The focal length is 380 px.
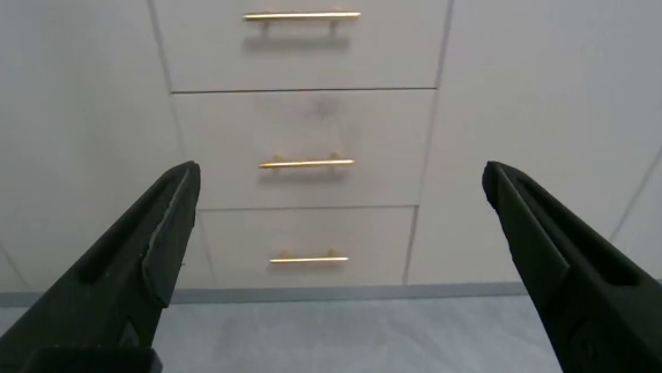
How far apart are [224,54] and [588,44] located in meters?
0.571

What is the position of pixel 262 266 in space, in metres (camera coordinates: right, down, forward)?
(-0.156, 0.182, 0.859)

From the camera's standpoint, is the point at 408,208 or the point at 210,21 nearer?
the point at 210,21

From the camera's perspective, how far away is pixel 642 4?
0.570 m

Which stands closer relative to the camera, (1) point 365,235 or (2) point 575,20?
(2) point 575,20

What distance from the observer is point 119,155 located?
65.6cm

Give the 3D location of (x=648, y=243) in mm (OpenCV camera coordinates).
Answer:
(719, 128, 878)

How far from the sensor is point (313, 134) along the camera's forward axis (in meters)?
0.662

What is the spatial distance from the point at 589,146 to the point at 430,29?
40.1 cm

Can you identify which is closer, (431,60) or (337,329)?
(431,60)

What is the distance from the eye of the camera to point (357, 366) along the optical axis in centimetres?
82.2

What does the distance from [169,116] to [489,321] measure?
825mm

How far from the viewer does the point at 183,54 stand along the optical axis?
1.825 ft

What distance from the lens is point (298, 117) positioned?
639 mm

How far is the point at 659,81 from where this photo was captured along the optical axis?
0.645 metres

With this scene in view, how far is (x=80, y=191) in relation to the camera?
2.297 feet

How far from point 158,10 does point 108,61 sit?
0.119 meters

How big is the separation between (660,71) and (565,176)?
0.227 metres

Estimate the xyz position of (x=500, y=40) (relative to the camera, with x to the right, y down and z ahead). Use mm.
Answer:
(264, -227, 590)

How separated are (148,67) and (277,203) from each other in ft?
1.102

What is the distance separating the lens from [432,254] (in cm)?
88.1
